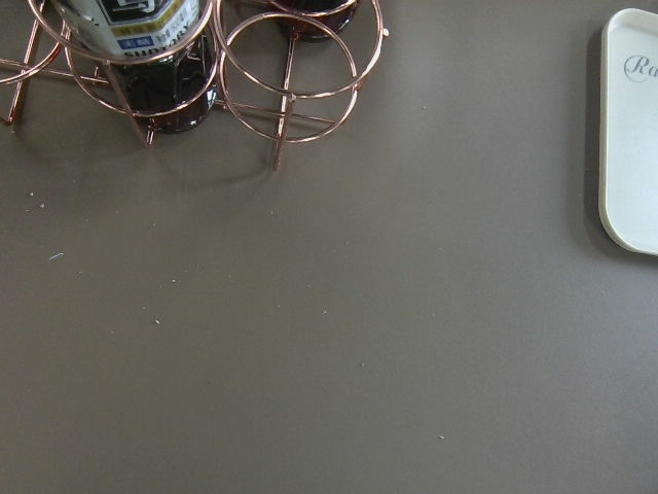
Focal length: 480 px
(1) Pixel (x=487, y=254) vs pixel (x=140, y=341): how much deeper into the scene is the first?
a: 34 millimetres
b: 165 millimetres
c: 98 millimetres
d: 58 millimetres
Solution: d
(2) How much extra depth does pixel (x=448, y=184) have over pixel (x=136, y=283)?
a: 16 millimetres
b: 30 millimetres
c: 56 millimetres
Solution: c
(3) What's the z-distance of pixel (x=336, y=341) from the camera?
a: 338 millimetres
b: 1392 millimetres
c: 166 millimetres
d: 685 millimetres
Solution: a
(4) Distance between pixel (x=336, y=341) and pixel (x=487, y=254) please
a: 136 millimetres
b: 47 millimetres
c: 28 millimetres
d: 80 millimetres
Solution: a
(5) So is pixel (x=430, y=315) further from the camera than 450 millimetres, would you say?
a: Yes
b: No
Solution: b
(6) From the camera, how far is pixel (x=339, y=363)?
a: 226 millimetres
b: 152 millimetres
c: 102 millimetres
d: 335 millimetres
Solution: d
